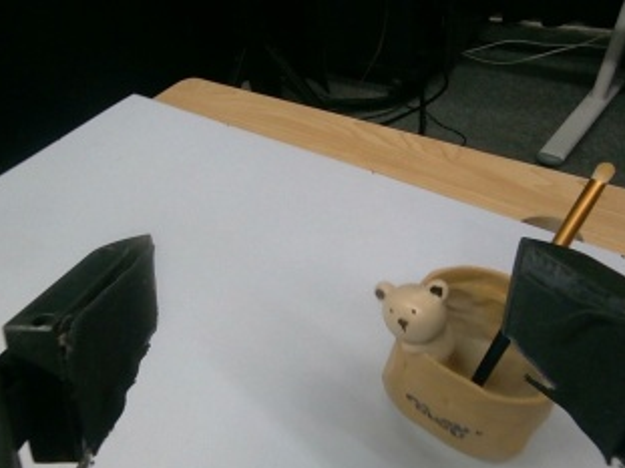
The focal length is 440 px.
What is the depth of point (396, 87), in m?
1.606
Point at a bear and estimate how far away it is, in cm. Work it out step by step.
Position in the image: (412, 300)
Edges: (413, 284), (416, 353)
Apparent span = sqrt((416 - 413)**2 + (353 - 284)**2) = 69 px
Physical span ~ 3.2 cm
Distance from the camera = focal length * physical span / apparent span = 440 * 3.2 / 69 = 20.4 cm
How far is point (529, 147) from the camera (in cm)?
136.1
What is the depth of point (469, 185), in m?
0.408
